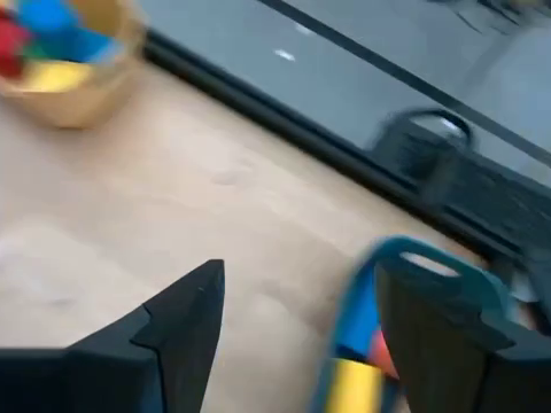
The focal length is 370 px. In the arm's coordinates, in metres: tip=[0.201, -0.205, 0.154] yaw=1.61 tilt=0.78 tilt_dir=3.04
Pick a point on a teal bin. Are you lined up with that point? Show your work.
Teal bin: at (487, 289)
Spot straight below the gripper: (244, 327)
Gap right in the picture ≈ 0.156 m
Gap up in the picture ≈ 0.021 m
Picture right, in the arm's axes = (cos(yaw), sin(yaw)) = (cos(1.61), sin(1.61)) = (-0.039, 0.999)
Picture up, in the arm's axes = (-sin(yaw), cos(yaw)) = (-0.999, -0.039)
Move = gap right × picture right + gap up × picture up = 0.156 × (-0.039, 0.999) + 0.021 × (-0.999, -0.039) = (-0.027, 0.155) m
New position = tip + move = (0.201, -0.205) + (-0.027, 0.155) = (0.174, -0.050) m
Distance to move = √((-0.027)² + 0.155²) = 0.157 m
Lined up (within 0.02 m)? 0.157 ≥ 0.02, so no
